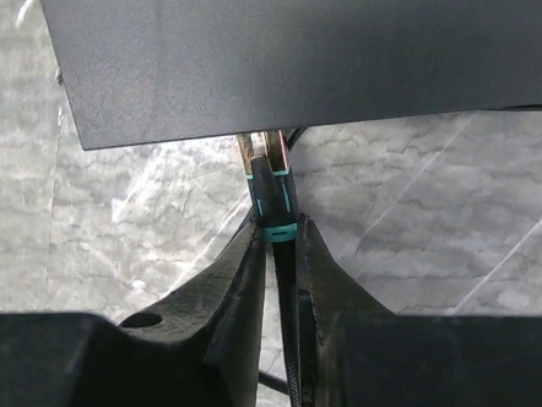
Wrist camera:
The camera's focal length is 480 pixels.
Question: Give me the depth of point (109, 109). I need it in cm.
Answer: 12.0 centimeters or so.

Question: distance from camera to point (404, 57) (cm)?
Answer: Close to 10.1 centimeters.

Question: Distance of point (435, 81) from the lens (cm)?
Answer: Depth: 10.3 centimeters.

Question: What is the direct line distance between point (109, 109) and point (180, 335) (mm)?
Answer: That's roughly 76 millimeters.

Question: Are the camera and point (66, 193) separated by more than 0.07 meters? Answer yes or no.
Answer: yes

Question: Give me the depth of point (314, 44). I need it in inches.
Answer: It's roughly 4.0 inches from the lens.

